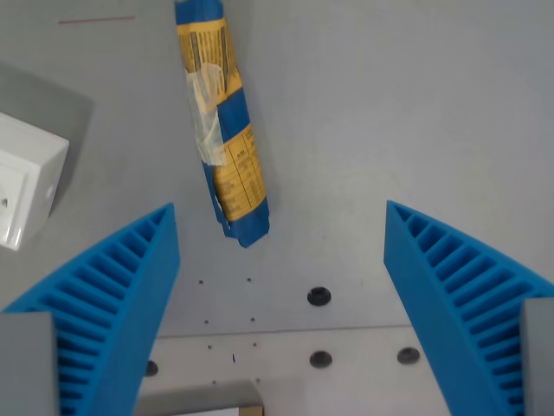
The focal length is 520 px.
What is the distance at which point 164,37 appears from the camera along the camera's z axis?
31.4cm

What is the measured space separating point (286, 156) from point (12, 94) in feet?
0.574

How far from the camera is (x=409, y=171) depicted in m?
0.353

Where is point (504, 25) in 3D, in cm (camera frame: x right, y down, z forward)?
(13.3, -11.2, 31.4)

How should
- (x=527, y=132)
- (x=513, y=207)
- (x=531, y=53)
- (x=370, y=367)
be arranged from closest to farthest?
(x=531, y=53)
(x=527, y=132)
(x=513, y=207)
(x=370, y=367)

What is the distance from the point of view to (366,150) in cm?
34.6

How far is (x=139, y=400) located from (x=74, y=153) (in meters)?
0.217

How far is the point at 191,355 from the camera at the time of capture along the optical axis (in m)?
0.419

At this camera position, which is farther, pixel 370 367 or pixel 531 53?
pixel 370 367

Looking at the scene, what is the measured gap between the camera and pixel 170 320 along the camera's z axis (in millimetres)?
403

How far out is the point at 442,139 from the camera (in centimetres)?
34.4

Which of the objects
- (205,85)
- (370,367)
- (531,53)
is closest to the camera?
(205,85)

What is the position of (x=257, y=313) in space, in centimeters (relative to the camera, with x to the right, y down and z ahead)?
(-1.7, 7.7, 40.2)

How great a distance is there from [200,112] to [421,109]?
0.140 m

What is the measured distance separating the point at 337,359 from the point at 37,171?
262 mm

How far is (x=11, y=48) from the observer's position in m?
0.316

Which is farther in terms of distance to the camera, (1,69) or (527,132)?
(527,132)

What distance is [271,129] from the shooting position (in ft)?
1.111

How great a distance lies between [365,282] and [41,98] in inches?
9.99

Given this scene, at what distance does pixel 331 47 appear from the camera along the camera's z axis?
31.7 centimetres

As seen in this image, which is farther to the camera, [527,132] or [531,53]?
[527,132]

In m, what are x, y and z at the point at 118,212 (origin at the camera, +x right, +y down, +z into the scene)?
(-0.112, -0.001, 0.364)

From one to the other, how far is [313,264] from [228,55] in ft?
0.536
